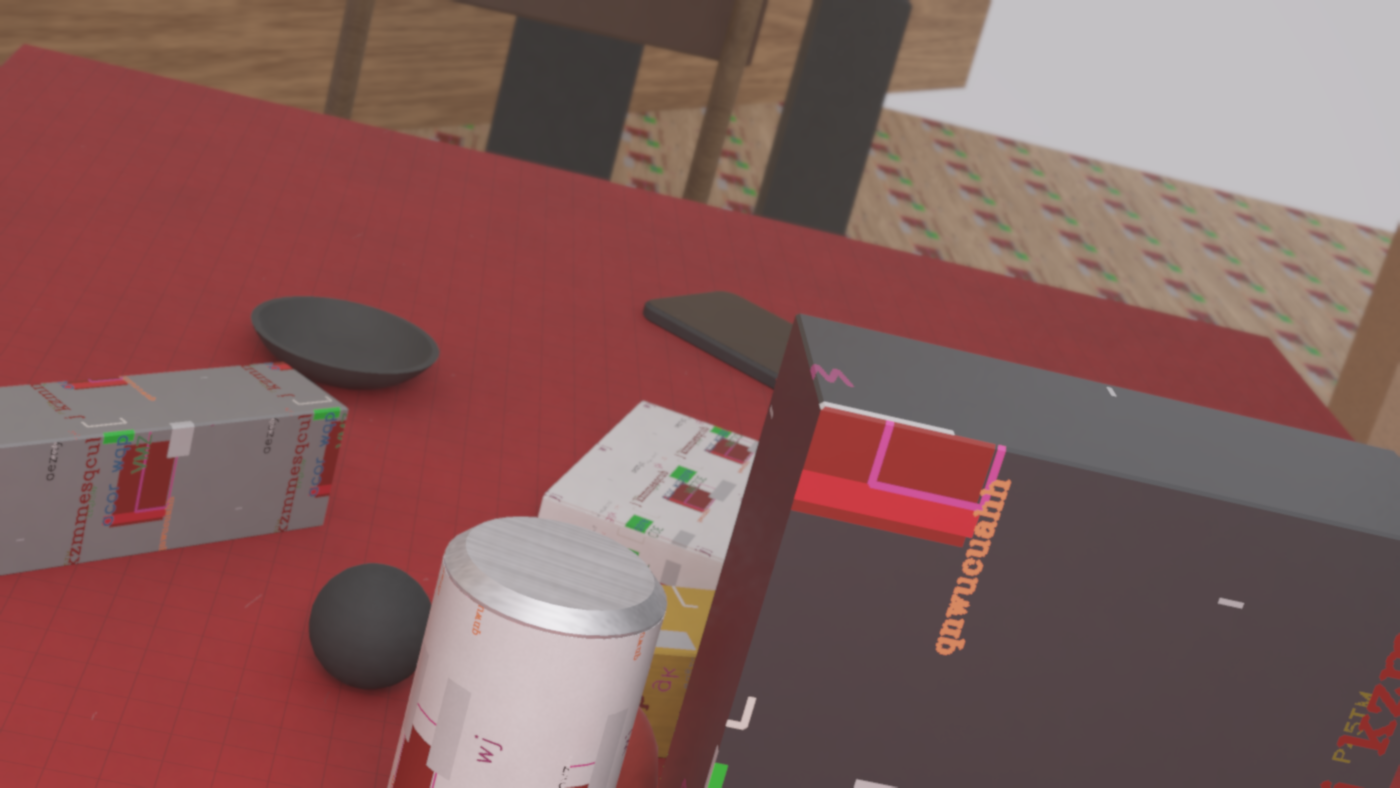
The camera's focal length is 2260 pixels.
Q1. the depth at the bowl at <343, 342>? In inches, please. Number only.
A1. 38.2

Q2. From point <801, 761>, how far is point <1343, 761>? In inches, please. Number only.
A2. 4.9

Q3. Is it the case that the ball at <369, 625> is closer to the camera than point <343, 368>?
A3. Yes.

